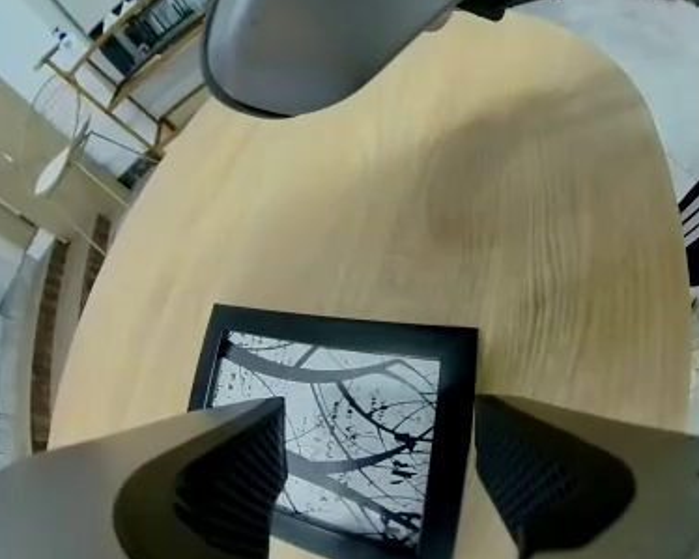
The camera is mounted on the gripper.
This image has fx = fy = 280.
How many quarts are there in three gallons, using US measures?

There are 12 quarts in three US gallons.

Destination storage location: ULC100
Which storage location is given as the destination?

The destination storage location is ULC100.

How much farther from the camera is point (279,253) than point (430,423)?

about 64mm

need distance point (277,303) to the table at (535,214)

about 159mm

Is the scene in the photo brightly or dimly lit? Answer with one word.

Brightly

Of the two, point (185,103) and the table at (535,214), which one is farther back?

point (185,103)

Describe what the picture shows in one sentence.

A gripper is positioned over a black-framed black-and-white picture lying on a light wooden table in a room.

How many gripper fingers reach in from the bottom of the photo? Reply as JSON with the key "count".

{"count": 2}

Estimate the distance that separates point (430,423) and point (393,329).

about 49mm

